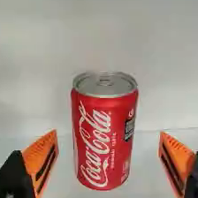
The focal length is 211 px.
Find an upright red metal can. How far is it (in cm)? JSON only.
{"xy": [103, 132], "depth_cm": 16.9}
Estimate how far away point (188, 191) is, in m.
0.13
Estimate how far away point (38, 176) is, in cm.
14.4
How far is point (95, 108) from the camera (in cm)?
16.2
